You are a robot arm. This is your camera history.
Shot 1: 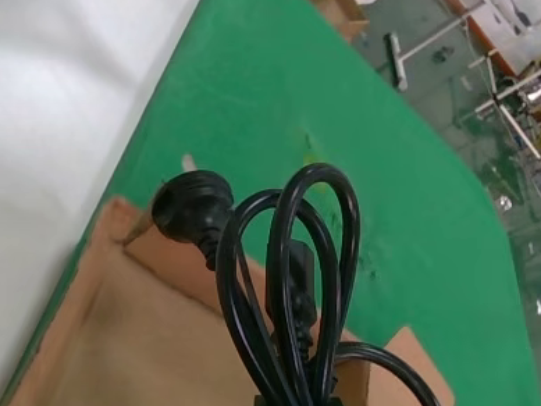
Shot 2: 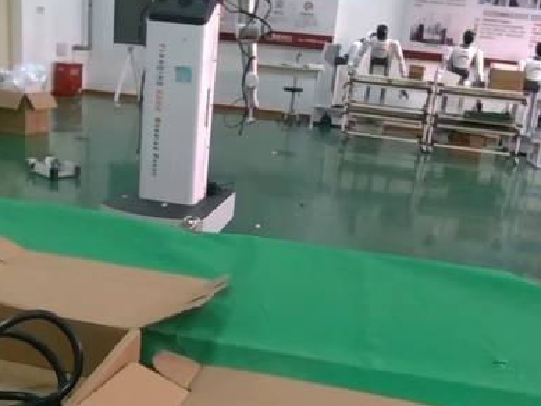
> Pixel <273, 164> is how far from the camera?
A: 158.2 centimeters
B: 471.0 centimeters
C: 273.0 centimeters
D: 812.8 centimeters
B
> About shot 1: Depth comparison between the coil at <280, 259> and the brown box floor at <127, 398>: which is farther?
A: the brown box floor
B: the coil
A
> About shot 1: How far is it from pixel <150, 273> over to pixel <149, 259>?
1.4 centimeters
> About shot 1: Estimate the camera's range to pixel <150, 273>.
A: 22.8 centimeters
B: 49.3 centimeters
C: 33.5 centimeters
C
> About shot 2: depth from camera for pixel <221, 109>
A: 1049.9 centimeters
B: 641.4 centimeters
B
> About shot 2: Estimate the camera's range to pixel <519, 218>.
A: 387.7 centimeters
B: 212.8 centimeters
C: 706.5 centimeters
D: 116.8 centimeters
A
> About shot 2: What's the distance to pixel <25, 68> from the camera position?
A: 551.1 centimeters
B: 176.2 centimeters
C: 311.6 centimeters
A
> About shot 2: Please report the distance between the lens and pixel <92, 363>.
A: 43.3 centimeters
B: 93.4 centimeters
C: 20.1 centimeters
A
